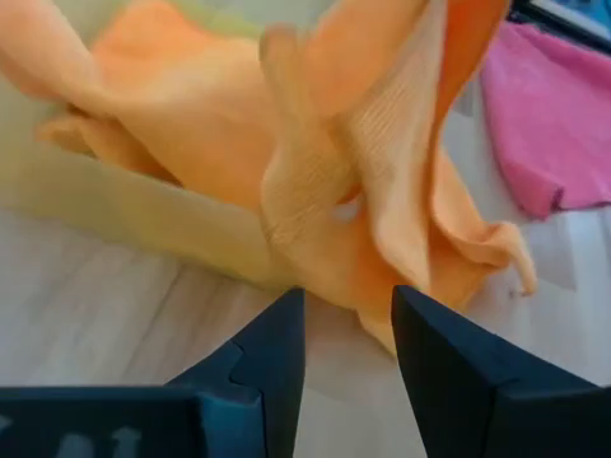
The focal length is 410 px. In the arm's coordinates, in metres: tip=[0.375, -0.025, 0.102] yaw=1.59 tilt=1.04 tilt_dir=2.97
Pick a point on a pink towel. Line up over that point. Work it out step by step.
Pink towel: pixel (581, 159)
Going straight down, the gripper lands at: (259, 408)
Offset right in the image ~ 0.283 m
Offset up in the image ~ 0.239 m
Image right, in the arm's axes = (cos(yaw), sin(yaw)) = (cos(1.59), sin(1.59)) = (-0.019, 1.000)
Image up, in the arm's axes = (-sin(yaw), cos(yaw)) = (-1.000, -0.019)
Move = offset right * image right + offset up * image up = 0.283 * (-0.019, 1.000) + 0.239 * (-1.000, -0.019) = (-0.244, 0.278) m
New position = tip + move = (0.375, -0.025) + (-0.244, 0.278) = (0.131, 0.253) m
Distance to move = sqrt((-0.244)**2 + 0.278**2) = 0.370 m
Lined up before the move (within 0.02 m)? 0.370 >= 0.02, so no
